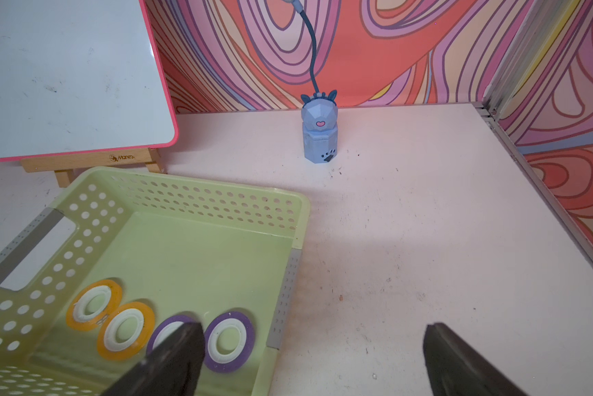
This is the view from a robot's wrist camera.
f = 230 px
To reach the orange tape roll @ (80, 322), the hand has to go left.
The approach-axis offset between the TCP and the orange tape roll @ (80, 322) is 11 centimeters.
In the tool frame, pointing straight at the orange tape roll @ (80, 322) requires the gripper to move down.
